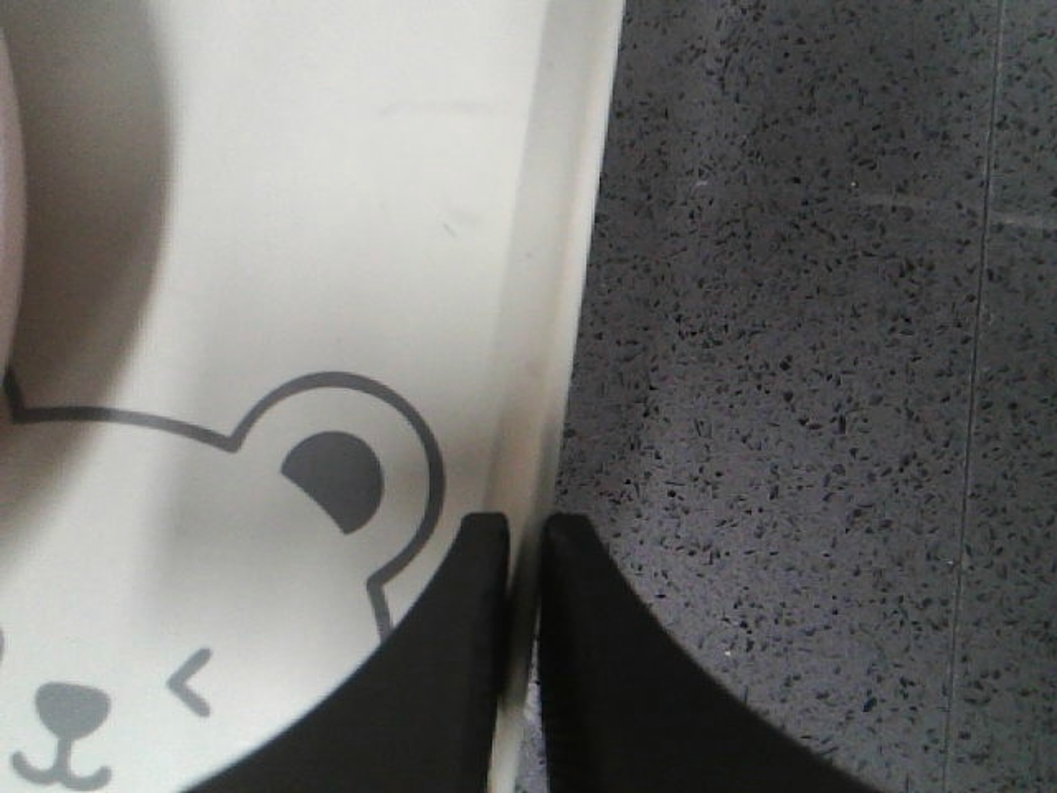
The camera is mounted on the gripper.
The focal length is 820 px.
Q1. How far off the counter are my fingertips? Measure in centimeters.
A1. 9.7 cm

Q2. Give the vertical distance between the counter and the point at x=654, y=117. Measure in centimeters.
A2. 0.0 cm

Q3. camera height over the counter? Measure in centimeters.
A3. 22.1 cm

